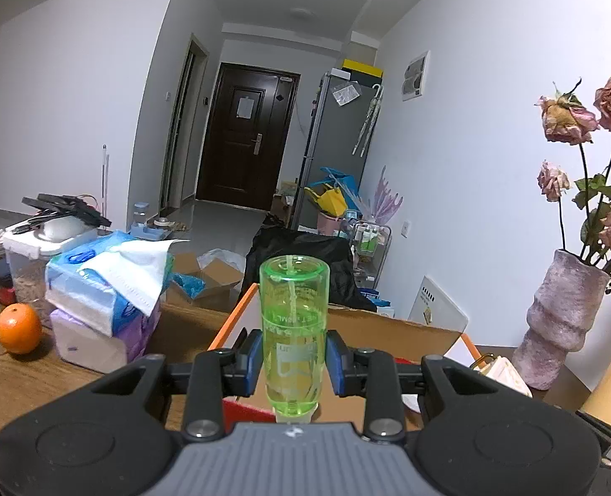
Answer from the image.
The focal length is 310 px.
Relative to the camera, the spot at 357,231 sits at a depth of 1.87 m.
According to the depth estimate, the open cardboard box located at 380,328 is 0.43 m from the camera.
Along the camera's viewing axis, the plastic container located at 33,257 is 0.26 m out.
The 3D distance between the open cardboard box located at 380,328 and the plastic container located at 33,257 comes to 0.46 m.
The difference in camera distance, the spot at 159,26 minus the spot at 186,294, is 0.33 m.
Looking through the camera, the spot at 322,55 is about 3.89 m away.
